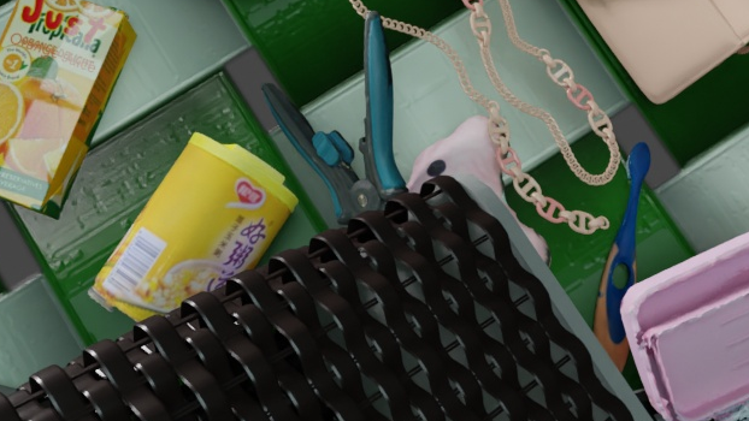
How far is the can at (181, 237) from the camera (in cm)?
58.3
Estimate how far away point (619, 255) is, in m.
0.604
